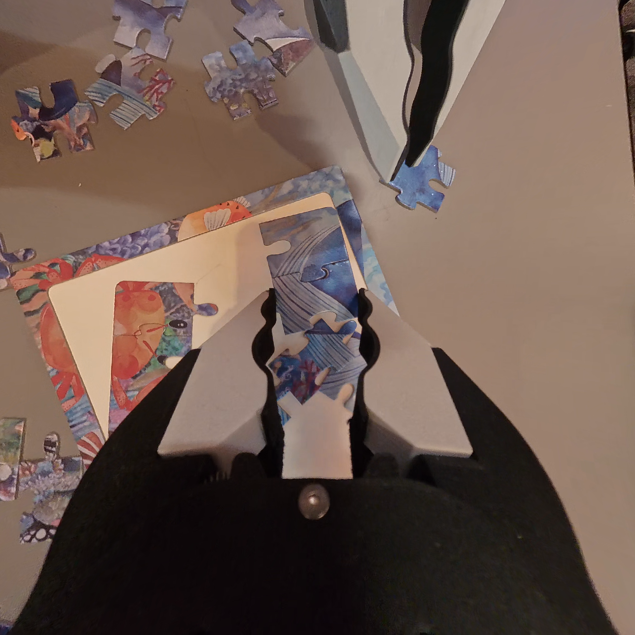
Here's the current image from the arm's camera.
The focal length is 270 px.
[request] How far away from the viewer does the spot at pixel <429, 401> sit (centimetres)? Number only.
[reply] 7.3
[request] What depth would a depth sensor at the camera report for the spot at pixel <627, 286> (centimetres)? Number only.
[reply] 19.9
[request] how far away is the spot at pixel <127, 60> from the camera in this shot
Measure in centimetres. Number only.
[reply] 17.3
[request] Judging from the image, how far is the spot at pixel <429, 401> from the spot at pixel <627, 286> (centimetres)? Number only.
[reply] 24.2
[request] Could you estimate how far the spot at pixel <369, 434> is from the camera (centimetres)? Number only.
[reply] 7.3
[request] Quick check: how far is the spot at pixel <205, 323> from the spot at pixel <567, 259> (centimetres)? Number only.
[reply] 26.1
